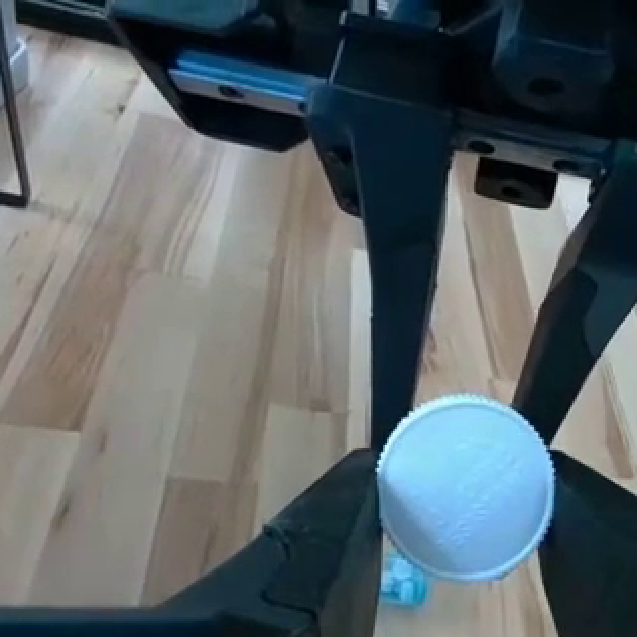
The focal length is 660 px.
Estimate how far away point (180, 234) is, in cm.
41.9
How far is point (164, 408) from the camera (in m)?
0.336
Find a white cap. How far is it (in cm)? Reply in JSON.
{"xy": [466, 462], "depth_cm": 9.6}
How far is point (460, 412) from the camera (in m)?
0.097
